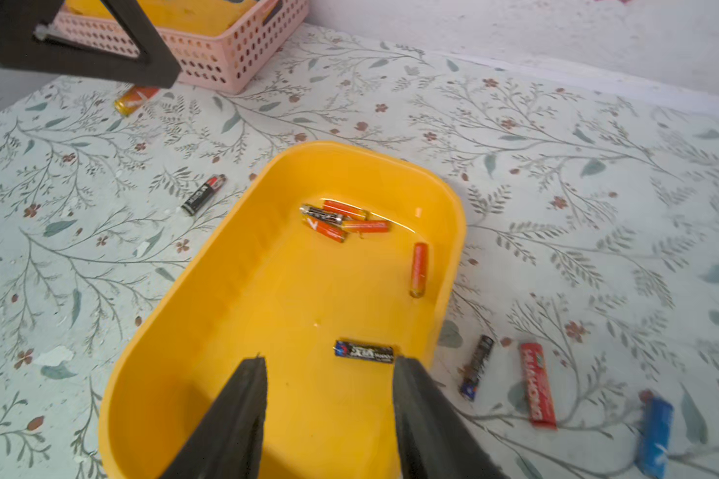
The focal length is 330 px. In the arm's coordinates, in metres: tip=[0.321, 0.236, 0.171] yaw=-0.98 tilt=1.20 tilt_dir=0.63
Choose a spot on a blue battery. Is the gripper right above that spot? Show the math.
Blue battery: pixel (660, 410)
Going straight down, the gripper lands at: (357, 450)
Gap right in the image ~ 0.188 m
Gap up in the image ~ 0.017 m
Image right, in the arm's axes = (cos(yaw), sin(yaw)) = (cos(-0.98), sin(-0.98)) = (0.557, -0.830)
Image up, in the arm's axes = (-sin(yaw), cos(yaw)) = (0.830, 0.557)
Move = gap right * image right + gap up * image up = 0.188 * (0.557, -0.830) + 0.017 * (0.830, 0.557) = (0.119, -0.147) m
Goal = tip + move = (0.321, 0.236) + (0.119, -0.147) = (0.440, 0.089) m
Length of the move = sqrt(0.119**2 + (-0.147)**2) = 0.189 m
Lined up (within 0.02 m)? 0.189 >= 0.02, so no
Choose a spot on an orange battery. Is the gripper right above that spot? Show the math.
Orange battery: pixel (418, 266)
Going straight down, the gripper lands at: (357, 450)
Gap right in the image ~ 0.057 m
Gap up in the image ~ 0.114 m
Image right, in the arm's axes = (cos(yaw), sin(yaw)) = (cos(-0.98), sin(-0.98)) = (0.557, -0.830)
Image up, in the arm's axes = (-sin(yaw), cos(yaw)) = (0.830, 0.557)
Move = gap right * image right + gap up * image up = 0.057 * (0.557, -0.830) + 0.114 * (0.830, 0.557) = (0.126, 0.016) m
Goal = tip + move = (0.321, 0.236) + (0.126, 0.016) = (0.447, 0.252) m
Length of the move = sqrt(0.126**2 + 0.016**2) = 0.127 m
Lined up (within 0.02 m)? 0.127 >= 0.02, so no
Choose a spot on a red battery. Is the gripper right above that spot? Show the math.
Red battery: pixel (533, 353)
Going straight down, the gripper lands at: (357, 450)
Gap right in the image ~ 0.123 m
Gap up in the image ~ 0.049 m
Image right, in the arm's axes = (cos(yaw), sin(yaw)) = (cos(-0.98), sin(-0.98)) = (0.557, -0.830)
Image up, in the arm's axes = (-sin(yaw), cos(yaw)) = (0.830, 0.557)
Move = gap right * image right + gap up * image up = 0.123 * (0.557, -0.830) + 0.049 * (0.830, 0.557) = (0.109, -0.075) m
Goal = tip + move = (0.321, 0.236) + (0.109, -0.075) = (0.430, 0.161) m
Length of the move = sqrt(0.109**2 + (-0.075)**2) = 0.132 m
Lined up (within 0.02 m)? 0.132 >= 0.02, so no
